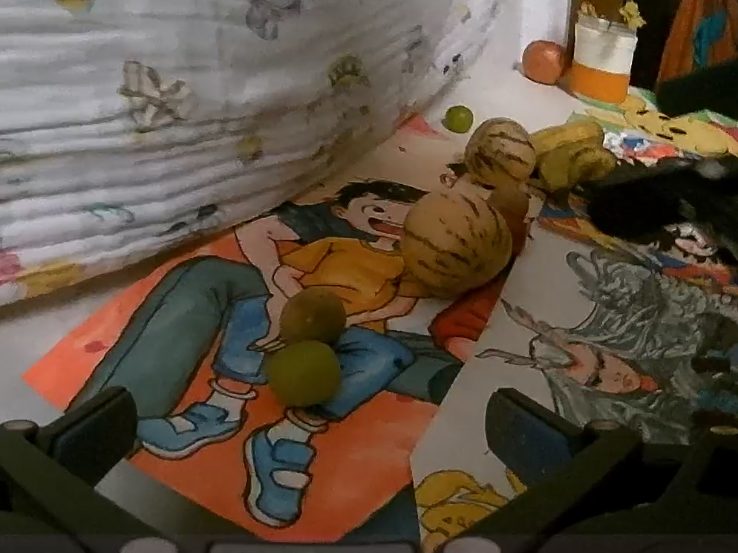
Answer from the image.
Would someone be mistaken to describe the small green fruit at pixel (303, 372) as smaller than the striped melon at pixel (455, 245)?
[1] no [2] yes
Answer: 1
If we keep only the pixel columns to the left of the striped melon's center, is the small green fruit at pixel (303, 372)'s center kept?
[1] yes [2] no
Answer: 1
If motion from the small green fruit at pixel (303, 372)'s position to the striped melon's position continued one more equal step, would it end up to the left or right of the striped melon?
[1] left [2] right
Answer: 2
